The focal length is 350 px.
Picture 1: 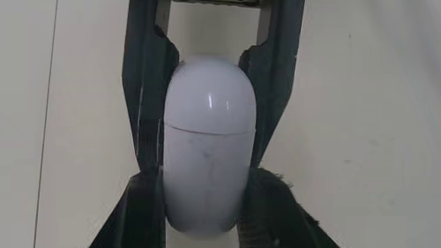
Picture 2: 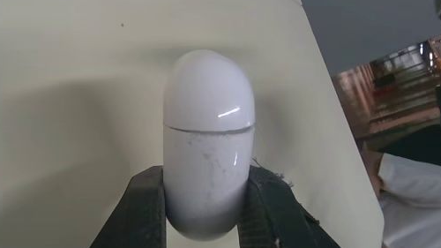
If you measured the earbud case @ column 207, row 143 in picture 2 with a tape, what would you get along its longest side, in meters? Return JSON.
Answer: {"answer_m": 0.044}
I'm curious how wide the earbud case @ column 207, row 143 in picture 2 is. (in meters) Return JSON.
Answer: {"answer_m": 0.021}
